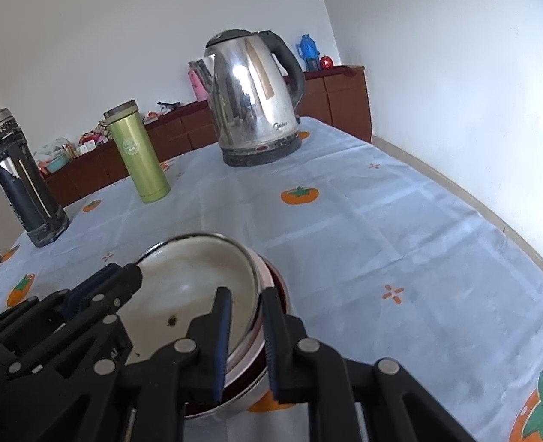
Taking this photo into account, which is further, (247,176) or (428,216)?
(247,176)

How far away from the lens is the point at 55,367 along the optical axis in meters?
0.058

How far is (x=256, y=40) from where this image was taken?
37.7cm

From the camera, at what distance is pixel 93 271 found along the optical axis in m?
0.303

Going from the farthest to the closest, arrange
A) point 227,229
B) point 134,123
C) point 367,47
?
point 367,47 > point 134,123 > point 227,229

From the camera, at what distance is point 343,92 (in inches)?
80.89

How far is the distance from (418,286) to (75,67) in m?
2.890

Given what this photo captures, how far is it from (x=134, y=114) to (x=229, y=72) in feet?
0.570

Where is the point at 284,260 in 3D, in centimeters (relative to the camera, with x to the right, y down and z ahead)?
(1.2, 3.8, 24.9)

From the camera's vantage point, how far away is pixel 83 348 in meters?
0.074

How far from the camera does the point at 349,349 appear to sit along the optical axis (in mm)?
162

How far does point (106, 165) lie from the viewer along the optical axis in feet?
6.252

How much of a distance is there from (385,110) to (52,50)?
10.439ft

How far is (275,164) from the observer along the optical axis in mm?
438

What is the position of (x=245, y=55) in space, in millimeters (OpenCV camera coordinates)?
(-36, -279, 379)

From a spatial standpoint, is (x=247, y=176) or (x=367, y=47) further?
(x=367, y=47)

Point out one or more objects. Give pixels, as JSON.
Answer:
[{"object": "red-rimmed dish", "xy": [277, 278]}]

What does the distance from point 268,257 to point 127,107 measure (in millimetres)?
338
